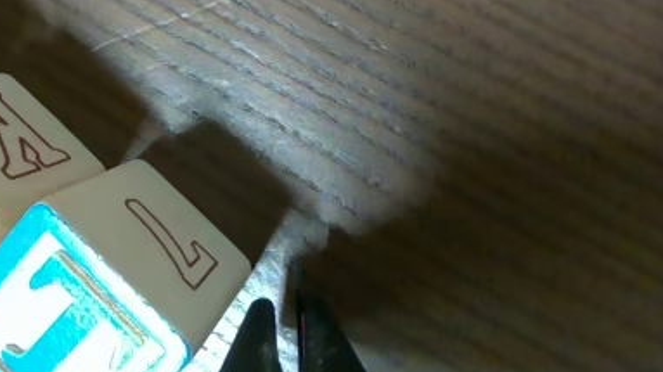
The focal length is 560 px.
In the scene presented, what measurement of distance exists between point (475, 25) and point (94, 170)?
0.227 ft

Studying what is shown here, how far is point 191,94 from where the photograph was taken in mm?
97

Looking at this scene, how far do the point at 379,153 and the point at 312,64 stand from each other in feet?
0.06

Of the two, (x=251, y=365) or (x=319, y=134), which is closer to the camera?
(x=251, y=365)

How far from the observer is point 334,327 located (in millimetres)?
81

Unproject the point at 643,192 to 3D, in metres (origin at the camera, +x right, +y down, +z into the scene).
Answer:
(0.047, 0.001, 0.091)

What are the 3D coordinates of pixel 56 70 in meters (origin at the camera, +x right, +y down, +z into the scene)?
(-0.052, -0.022, 0.099)

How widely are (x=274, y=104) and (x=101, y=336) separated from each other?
0.04m

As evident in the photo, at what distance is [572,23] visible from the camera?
0.09 meters

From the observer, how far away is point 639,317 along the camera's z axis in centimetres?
9.6

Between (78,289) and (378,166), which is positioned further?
(378,166)

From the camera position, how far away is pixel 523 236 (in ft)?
0.31

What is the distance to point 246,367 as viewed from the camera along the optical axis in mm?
70

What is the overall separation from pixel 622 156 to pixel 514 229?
0.02 metres

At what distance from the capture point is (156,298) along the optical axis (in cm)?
7.6

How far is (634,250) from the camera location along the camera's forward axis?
0.306 feet

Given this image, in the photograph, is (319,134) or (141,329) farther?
(319,134)

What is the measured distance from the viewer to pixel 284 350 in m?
0.11

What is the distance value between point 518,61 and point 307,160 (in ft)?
0.12

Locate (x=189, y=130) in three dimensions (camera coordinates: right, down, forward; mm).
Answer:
(-26, -10, 99)

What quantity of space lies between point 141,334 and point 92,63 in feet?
0.17
